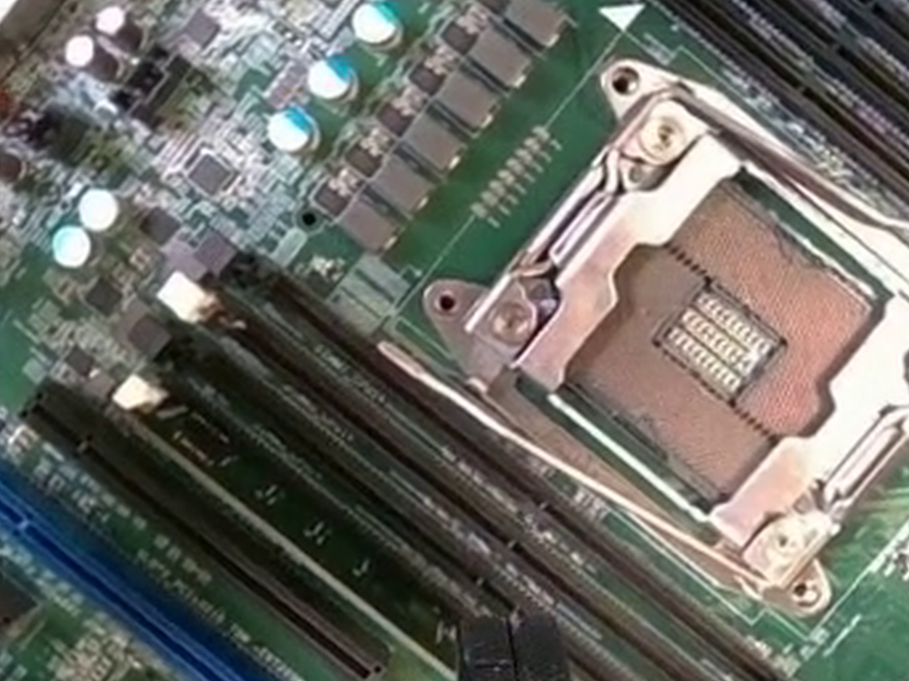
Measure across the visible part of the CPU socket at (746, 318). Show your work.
True size: about 7.6 cm
Opposite edges: (605, 487), (852, 192)
Size in the image = sqrt((852 - 605)^2 + (487 - 192)^2) = 385 px
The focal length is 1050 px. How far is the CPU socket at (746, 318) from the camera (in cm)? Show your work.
Depth = focal length * true size / size in the image = 1050 * 7.6 / 385 = 20.7 cm
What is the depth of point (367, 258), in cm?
21.1
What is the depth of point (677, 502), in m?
0.20
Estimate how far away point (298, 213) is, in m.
0.21
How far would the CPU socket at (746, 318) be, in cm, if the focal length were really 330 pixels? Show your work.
Depth = focal length * true size / size in the image = 330 * 7.6 / 385 = 6.5 cm
